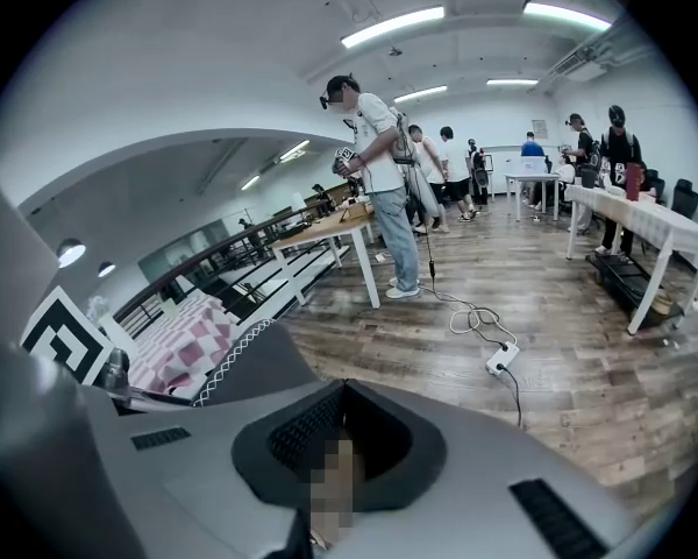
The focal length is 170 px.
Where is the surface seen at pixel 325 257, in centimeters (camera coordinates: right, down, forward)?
(-39.8, -36.1, 292.0)

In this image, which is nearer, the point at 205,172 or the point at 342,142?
the point at 342,142

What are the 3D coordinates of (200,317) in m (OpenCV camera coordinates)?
(-0.566, 0.136, 0.542)

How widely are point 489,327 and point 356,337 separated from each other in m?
0.917

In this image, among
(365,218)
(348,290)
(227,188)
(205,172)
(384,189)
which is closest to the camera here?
(384,189)

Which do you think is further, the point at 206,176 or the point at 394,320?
the point at 206,176

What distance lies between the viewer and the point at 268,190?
5336 mm

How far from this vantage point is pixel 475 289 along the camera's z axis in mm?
1289

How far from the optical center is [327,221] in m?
1.679

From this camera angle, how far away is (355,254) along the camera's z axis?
2874mm

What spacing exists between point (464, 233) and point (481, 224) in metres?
0.563

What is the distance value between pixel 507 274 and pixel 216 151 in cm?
620.5

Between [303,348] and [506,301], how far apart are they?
161.6cm

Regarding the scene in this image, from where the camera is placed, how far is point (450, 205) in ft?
13.712

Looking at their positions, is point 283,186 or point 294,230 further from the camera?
point 283,186

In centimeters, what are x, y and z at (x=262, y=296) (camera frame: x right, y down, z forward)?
(-109.2, 20.4, 207.1)

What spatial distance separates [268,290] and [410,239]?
1.839m

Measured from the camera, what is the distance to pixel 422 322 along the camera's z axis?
3.869 ft

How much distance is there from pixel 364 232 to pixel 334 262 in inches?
58.60

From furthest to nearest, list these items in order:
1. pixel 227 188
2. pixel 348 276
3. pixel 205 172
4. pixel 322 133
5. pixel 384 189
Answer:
pixel 227 188, pixel 205 172, pixel 322 133, pixel 348 276, pixel 384 189

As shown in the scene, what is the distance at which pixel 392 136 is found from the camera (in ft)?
2.921

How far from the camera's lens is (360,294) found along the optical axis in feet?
5.823

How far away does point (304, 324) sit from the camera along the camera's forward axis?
1.598 m
